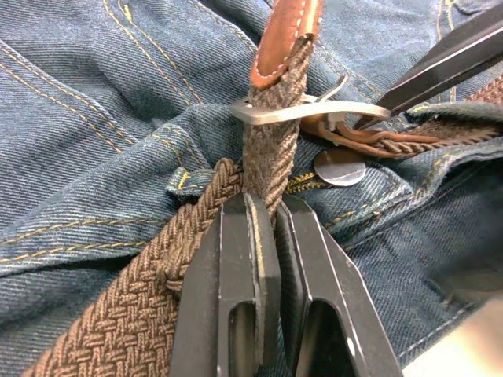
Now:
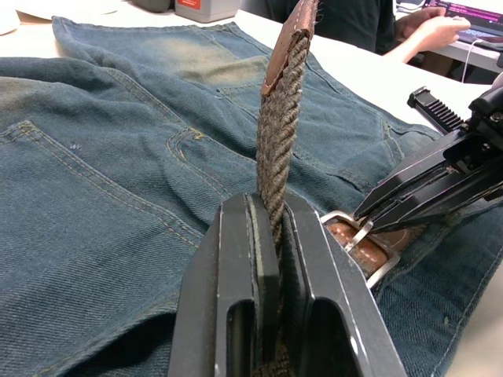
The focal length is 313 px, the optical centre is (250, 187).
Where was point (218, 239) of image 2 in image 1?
on the gripper
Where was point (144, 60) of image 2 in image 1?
out of view
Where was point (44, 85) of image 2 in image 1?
out of view
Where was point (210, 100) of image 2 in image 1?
out of view
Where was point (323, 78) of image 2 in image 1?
out of view
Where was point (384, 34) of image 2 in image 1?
out of view
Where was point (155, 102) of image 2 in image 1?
out of view
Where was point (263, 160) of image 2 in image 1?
on the gripper
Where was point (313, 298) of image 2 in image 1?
on the gripper
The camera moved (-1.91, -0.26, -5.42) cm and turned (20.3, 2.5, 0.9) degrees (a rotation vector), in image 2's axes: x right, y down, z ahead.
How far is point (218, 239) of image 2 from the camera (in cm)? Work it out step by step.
Same point in image 1: it moves with the camera, so can't triangulate
Depth by eye: about 6.8 cm
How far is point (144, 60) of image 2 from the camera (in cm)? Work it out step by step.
Same point in image 1: out of view, so can't triangulate
Depth by eye: about 38.7 cm
